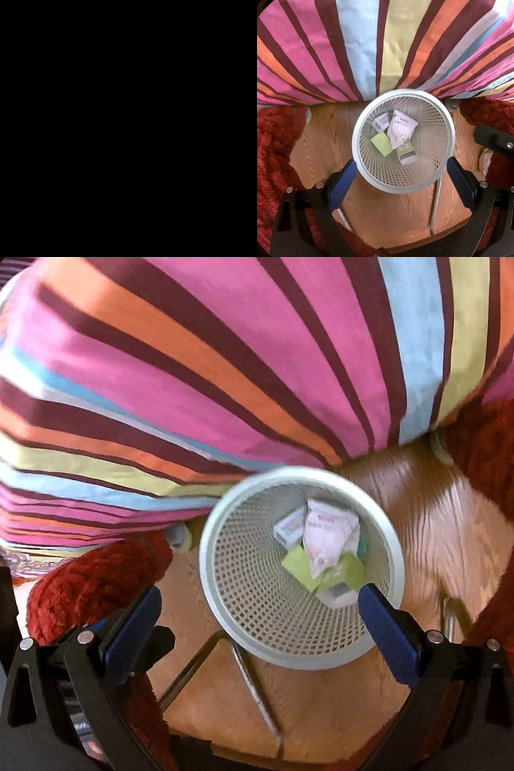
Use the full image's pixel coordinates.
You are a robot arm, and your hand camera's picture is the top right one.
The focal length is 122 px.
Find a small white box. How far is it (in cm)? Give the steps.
Location: (380, 123)
Opposite edges: (374, 128), (390, 115)
Span in the image = sqrt((390 - 374)^2 + (128 - 115)^2) = 21 px
Actual span: about 6.8 cm
Depth = focal length * actual span / span in the image = 122 * 6.8 / 21 = 39.5 cm
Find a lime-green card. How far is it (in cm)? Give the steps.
Location: (382, 147)
Opposite edges: (376, 134), (389, 153)
Span in the image = sqrt((389 - 376)^2 + (153 - 134)^2) = 23 px
Actual span: about 8.0 cm
Depth = focal length * actual span / span in the image = 122 * 8.0 / 23 = 42.4 cm
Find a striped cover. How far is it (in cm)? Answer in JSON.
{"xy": [366, 49], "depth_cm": 9.7}
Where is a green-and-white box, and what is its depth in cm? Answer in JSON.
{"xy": [406, 154], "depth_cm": 37.6}
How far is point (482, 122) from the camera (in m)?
0.302
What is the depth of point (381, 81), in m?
0.178
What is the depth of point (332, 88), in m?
0.167
